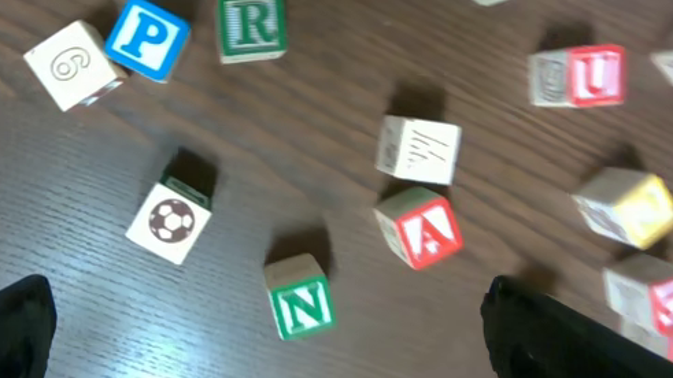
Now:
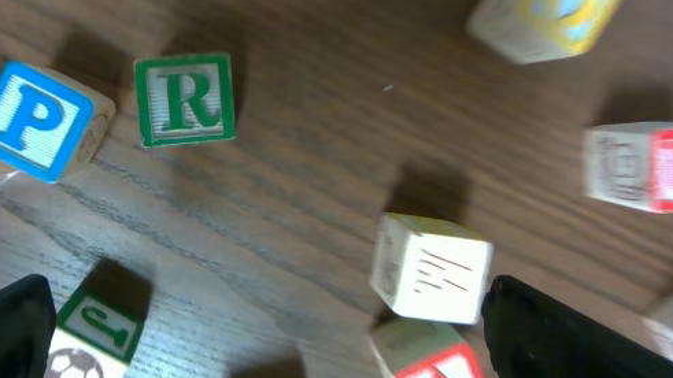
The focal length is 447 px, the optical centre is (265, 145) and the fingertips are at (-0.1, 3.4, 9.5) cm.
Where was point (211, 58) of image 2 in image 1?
out of view
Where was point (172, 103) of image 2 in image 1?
[243, 25]
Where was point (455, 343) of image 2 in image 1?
[437, 197]
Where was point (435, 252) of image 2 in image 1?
[422, 132]
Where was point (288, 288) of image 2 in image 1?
[316, 172]
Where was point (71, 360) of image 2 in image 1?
[172, 208]
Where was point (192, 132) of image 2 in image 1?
[257, 46]
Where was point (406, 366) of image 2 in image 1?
[402, 214]
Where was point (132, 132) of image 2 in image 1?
[203, 54]
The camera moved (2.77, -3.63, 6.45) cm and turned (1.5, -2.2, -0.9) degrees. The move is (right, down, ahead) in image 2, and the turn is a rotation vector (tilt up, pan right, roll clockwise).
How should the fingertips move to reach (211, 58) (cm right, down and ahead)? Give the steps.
In image 1: out of view, so can't triangulate
Depth ≈ 14.0 cm
Right of the camera = (x - centre x) × depth / focal length = (211 - 265) × 14.0 / 447 = -1.7 cm
Down from the camera = (y - centre y) × depth / focal length = (58 - 145) × 14.0 / 447 = -2.7 cm
Offset = (right, down, depth) - fingertips = (-1.7, -2.7, 14.0) - (-0.1, 3.4, 9.5) = (-1.6, -6.1, 4.5) cm
Between the fingers? no
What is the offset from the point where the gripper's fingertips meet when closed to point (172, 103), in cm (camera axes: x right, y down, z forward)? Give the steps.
In image 1: (243, 25)
Lens distortion: small
Without the rotation = (243, 25) rotated by (-1.5, 2.2, 0.9) degrees = (262, 37)
Shift in x = 262 - 172 = 90 px
Pixels from centre = 262 - 265 = -3 px
Depth = (focal length × move right - pixels from centre × move ahead) / shift = (447 × 2.77 - (-3) × 6.45) / 90 = (1238.19 - (-19.35)) / 90 = 1257.54 / 90 = 14.0 cm
Right of the camera = (x - centre x) × depth / focal length = (172 - 265) × 14.0 / 447 = -2.9 cm
Down from the camera = (y - centre y) × depth / focal length = (103 - 145) × 14.0 / 447 = -1.3 cm
Offset = (right, down, depth) - fingertips = (-2.9, -1.3, 14.0) - (-0.1, 3.4, 9.5) = (-2.8, -4.7, 4.5) cm
Between the fingers? no
